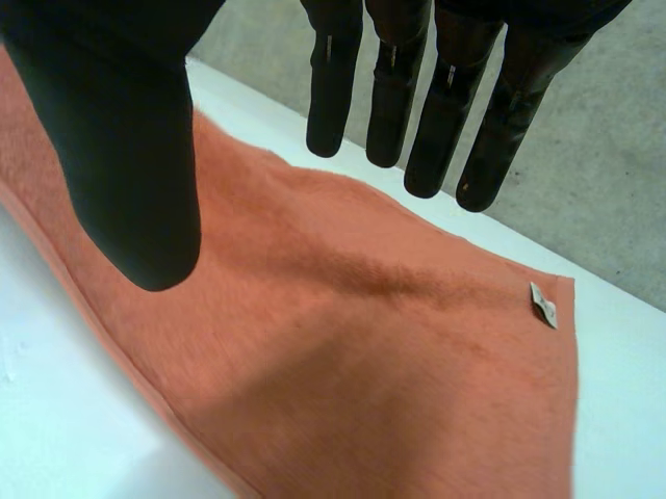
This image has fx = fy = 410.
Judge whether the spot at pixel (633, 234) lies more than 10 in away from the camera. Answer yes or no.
yes
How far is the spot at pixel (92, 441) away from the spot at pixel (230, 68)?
34.1 in
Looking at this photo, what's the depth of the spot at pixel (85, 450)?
6.2 in
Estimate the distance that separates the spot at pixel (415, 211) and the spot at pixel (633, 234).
11.7 in
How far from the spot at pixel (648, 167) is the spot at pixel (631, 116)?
2.7 in
